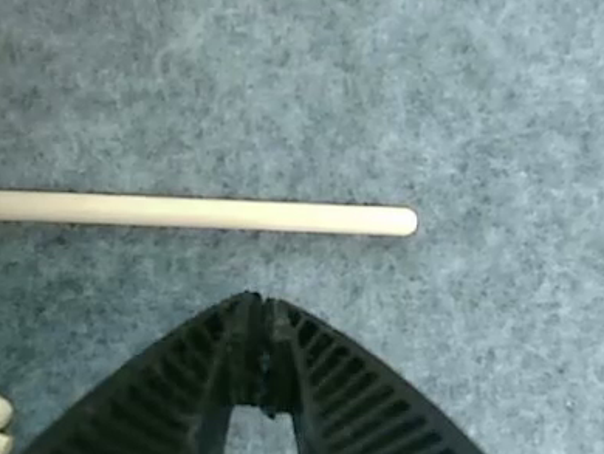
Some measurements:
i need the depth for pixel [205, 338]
11.1 cm

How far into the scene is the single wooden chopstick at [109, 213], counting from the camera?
13.6 cm

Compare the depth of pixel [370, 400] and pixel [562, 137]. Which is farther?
Pixel [562, 137]

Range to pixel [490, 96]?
14.6 cm

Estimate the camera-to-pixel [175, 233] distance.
14.0 cm

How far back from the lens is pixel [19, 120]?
14.1 cm

